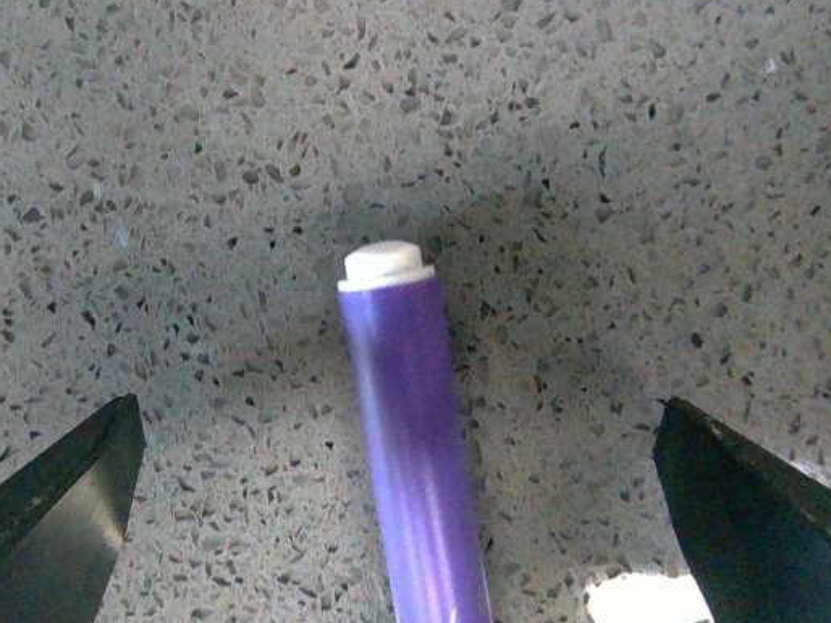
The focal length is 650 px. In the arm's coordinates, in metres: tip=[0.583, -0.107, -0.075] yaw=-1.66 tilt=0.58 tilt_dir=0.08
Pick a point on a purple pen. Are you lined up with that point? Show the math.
Purple pen: pixel (414, 457)
Going straight down, the gripper lands at: (391, 423)
Offset right in the picture ≈ 0.004 m
Offset up in the picture ≈ -0.005 m
Picture right, in the arm's axes = (cos(yaw), sin(yaw)) = (cos(-1.66), sin(-1.66)) = (-0.089, -0.996)
Picture up, in the arm's axes = (-sin(yaw), cos(yaw)) = (0.996, -0.089)
Move = offset right × picture right + offset up × picture up = 0.004 × (-0.089, -0.996) + (-0.005) × (0.996, -0.089) = (-0.005, -0.004) m
Goal = tip + move = (0.583, -0.107) + (-0.005, -0.004) = (0.578, -0.111) m
Length of the move = √((-0.005)² + (-0.004)²) = 0.006 m
Lined up (within 0.02 m)? 0.006 < 0.02, so yes
